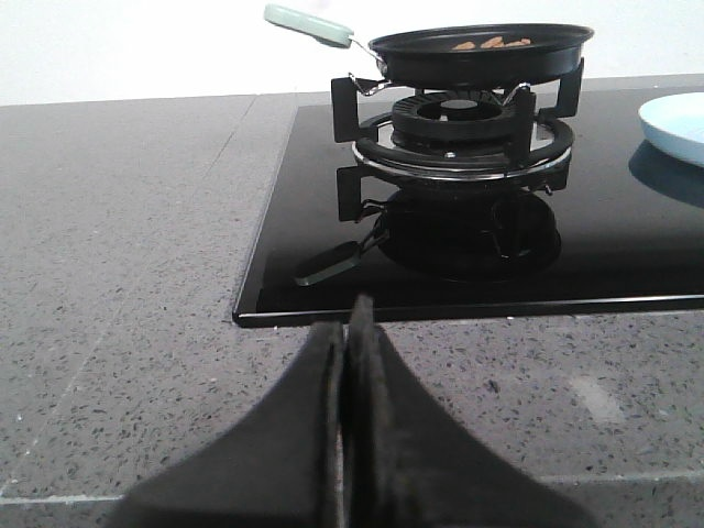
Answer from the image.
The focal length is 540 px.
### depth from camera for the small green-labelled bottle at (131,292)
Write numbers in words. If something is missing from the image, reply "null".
null

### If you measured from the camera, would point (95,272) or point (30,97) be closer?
Point (95,272)

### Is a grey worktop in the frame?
Yes

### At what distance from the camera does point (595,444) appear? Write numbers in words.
Eighteen centimetres

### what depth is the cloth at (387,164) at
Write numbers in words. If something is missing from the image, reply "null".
null

